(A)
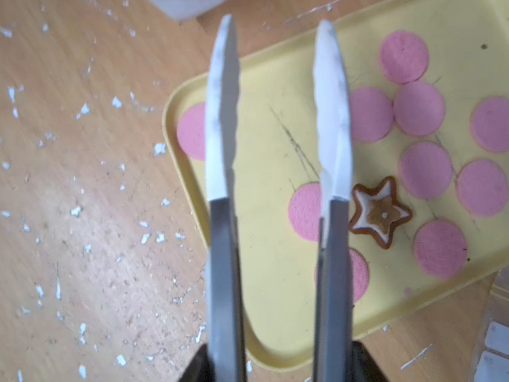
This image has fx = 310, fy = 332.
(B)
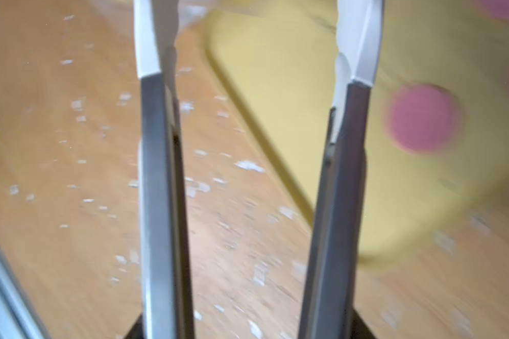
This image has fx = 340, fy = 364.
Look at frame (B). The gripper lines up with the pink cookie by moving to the right.
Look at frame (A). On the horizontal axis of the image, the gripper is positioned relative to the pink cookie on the left.
